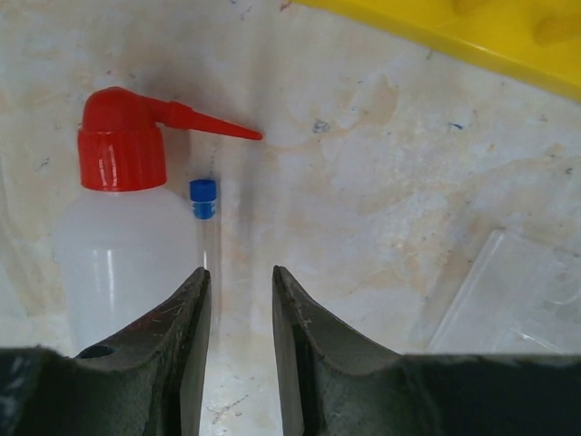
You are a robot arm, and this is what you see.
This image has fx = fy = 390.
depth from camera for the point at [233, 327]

Approximately 21.2 centimeters

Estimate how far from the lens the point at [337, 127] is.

Approximately 17.9 centimeters

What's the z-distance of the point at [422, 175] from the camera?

Approximately 18.5 centimeters

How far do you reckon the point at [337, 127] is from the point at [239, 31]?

Approximately 6.0 centimeters

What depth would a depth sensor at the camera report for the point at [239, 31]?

Approximately 16.7 centimeters

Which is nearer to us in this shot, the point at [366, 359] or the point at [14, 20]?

The point at [366, 359]

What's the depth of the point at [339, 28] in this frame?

Approximately 16.7 centimeters

